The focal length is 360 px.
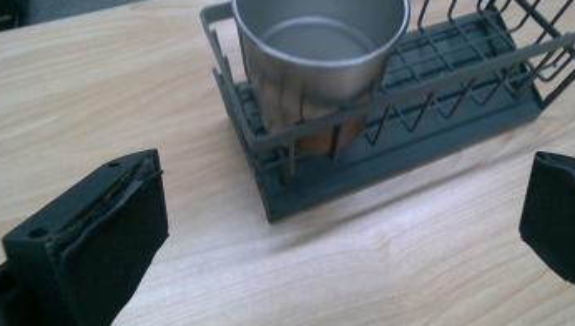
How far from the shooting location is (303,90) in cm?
15.5

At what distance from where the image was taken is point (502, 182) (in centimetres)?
25.4

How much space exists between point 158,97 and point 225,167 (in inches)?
3.45

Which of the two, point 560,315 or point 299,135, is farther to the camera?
point 560,315

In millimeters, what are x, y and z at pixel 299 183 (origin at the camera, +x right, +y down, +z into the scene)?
(9, 14, 241)

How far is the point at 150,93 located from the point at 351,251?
0.202 m

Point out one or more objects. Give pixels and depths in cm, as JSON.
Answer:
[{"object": "basket", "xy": [486, 64], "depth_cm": 17.5}, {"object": "cup", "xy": [321, 39], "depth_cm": 20.2}]

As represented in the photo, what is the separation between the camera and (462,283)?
8.81 inches

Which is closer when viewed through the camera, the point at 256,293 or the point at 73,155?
the point at 256,293

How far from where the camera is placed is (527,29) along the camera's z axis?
0.327 metres

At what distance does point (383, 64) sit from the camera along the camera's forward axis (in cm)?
15.2

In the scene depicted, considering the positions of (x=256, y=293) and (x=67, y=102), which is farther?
(x=67, y=102)

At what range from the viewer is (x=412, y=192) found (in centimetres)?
25.3

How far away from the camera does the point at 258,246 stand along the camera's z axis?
0.239 metres

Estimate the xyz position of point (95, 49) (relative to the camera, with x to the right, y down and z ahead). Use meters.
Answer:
(-0.169, -0.101, 0.324)

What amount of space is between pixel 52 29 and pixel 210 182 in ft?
0.731

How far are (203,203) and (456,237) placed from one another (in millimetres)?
174

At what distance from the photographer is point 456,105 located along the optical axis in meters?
0.228
